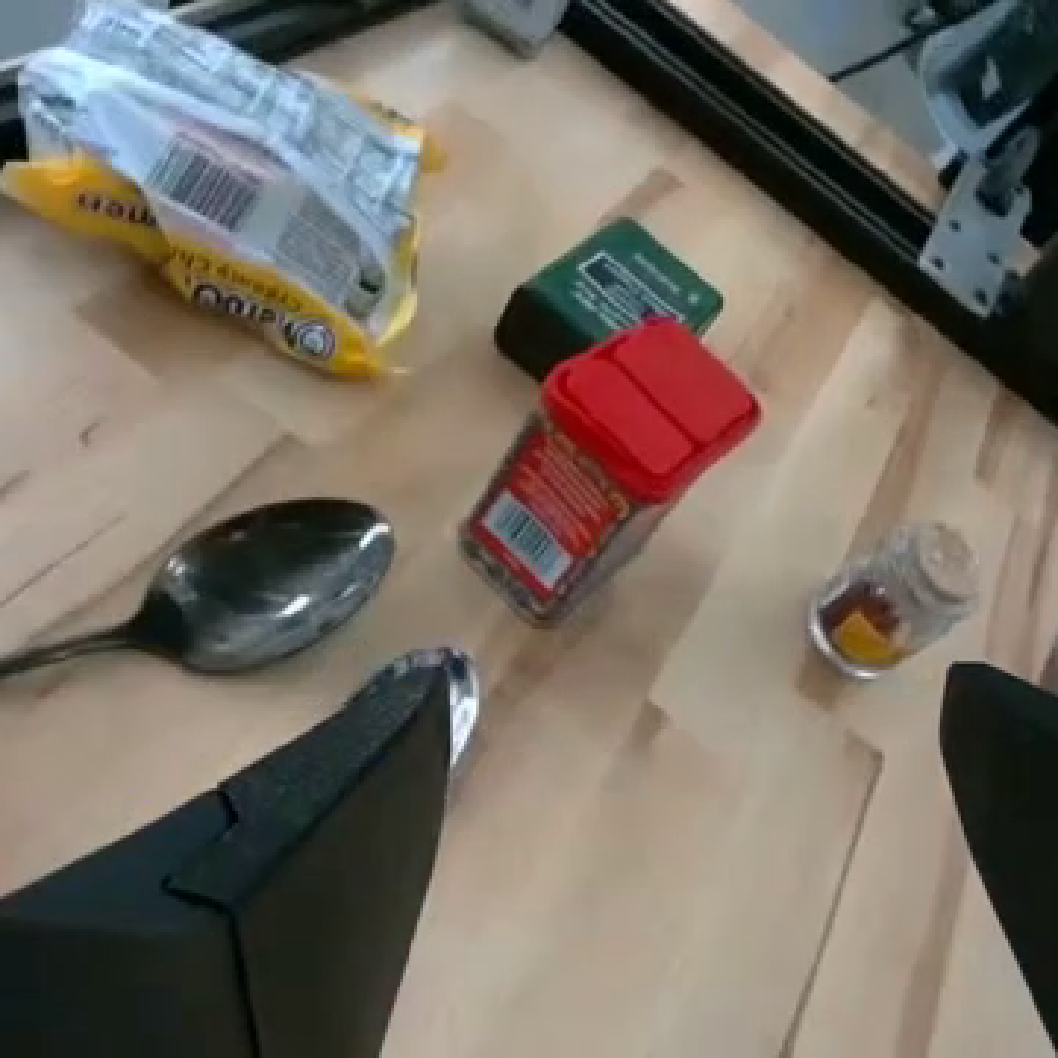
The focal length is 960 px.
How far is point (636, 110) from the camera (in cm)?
51.5
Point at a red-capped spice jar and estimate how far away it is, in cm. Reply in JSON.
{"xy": [592, 468], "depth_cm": 26.1}
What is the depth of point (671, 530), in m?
0.36
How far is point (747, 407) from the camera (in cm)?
28.7
